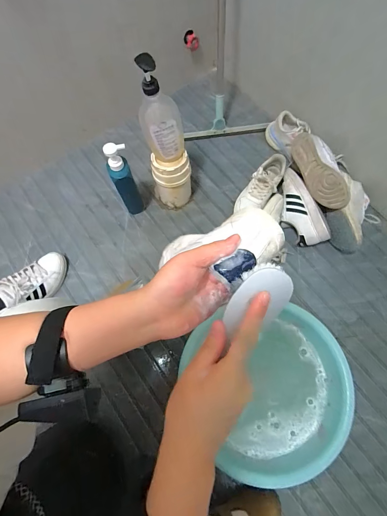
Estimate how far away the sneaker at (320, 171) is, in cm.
79.3
